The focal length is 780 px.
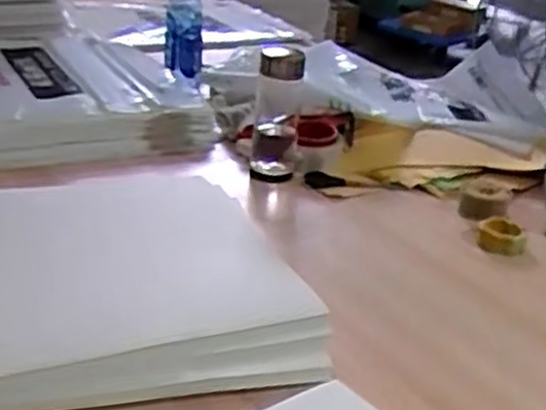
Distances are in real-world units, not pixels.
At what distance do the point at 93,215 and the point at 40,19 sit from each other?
0.68m

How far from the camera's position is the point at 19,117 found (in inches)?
46.27

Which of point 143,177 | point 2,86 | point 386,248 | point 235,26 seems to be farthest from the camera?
point 235,26

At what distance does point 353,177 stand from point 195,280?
0.29m

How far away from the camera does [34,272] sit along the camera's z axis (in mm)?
1053

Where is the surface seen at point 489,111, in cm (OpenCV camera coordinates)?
(41.8, -18.0, 148.1)

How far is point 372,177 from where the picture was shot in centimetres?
120.1

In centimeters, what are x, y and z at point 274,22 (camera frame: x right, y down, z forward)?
(0.4, -44.9, 194.5)

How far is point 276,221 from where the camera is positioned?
1063 mm

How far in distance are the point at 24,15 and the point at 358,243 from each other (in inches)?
34.73

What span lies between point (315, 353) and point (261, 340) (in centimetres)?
5.2

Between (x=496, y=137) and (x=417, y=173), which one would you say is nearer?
(x=417, y=173)

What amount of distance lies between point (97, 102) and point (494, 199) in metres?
0.61

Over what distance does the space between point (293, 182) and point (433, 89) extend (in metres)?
0.58

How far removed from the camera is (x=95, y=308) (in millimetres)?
1074

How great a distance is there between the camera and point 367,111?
1315 millimetres

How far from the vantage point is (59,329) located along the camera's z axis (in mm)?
1077

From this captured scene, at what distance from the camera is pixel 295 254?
102.0 cm

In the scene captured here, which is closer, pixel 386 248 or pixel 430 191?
pixel 386 248

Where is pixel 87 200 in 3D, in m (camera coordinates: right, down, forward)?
(-0.236, -0.006, 1.034)

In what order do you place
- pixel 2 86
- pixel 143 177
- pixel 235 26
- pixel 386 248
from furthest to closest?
pixel 235 26 > pixel 2 86 > pixel 143 177 > pixel 386 248

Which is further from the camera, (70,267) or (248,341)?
(70,267)

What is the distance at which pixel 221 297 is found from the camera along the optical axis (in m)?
1.09
